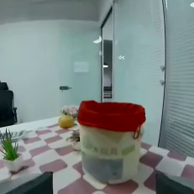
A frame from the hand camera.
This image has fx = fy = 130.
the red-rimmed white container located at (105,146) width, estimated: 5.6 in
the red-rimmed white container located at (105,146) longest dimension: 9.4 in
